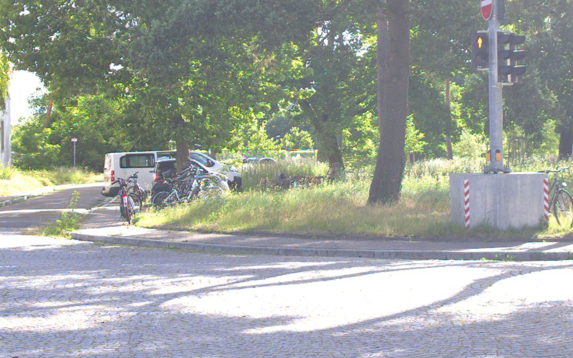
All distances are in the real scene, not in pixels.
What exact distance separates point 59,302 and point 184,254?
792cm

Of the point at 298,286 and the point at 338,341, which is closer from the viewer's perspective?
the point at 338,341

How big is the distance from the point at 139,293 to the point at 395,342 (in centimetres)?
473

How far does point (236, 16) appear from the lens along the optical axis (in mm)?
26492

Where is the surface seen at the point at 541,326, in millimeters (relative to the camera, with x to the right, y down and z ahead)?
(2212, 1269, 12302)

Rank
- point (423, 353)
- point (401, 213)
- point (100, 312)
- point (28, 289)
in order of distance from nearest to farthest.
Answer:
point (423, 353) → point (100, 312) → point (28, 289) → point (401, 213)

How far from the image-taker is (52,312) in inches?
541

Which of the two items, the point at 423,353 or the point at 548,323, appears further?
the point at 548,323

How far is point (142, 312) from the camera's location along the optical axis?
1380 cm

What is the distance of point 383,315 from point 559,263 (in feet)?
23.5

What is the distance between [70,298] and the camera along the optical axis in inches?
594

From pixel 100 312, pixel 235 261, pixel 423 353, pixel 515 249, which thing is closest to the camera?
pixel 423 353

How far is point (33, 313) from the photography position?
13736mm

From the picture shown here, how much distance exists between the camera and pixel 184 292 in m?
15.4

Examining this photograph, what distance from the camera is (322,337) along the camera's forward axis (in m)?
11.8

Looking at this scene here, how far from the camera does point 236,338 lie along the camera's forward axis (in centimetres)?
1182

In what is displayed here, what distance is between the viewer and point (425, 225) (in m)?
24.6

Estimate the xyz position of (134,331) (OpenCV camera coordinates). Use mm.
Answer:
(-1324, 1311, 12285)

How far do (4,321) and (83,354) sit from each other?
2.58 meters

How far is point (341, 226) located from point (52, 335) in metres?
13.7

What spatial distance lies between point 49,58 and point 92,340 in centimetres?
3095

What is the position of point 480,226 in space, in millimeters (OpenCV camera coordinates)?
(3192, 780, 23324)

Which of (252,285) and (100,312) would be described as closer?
(100,312)
